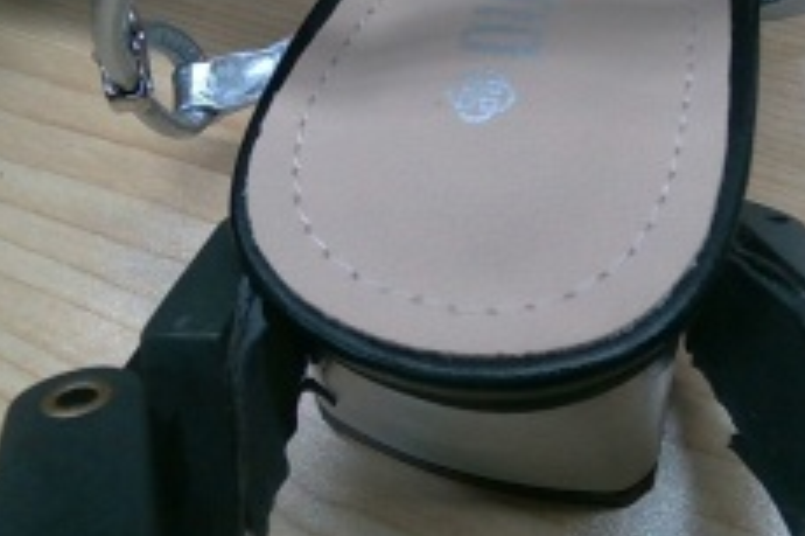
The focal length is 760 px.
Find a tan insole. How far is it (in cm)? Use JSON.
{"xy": [484, 166], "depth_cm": 7.9}
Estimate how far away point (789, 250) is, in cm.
7.8
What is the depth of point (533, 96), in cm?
8.4
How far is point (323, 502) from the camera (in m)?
0.112
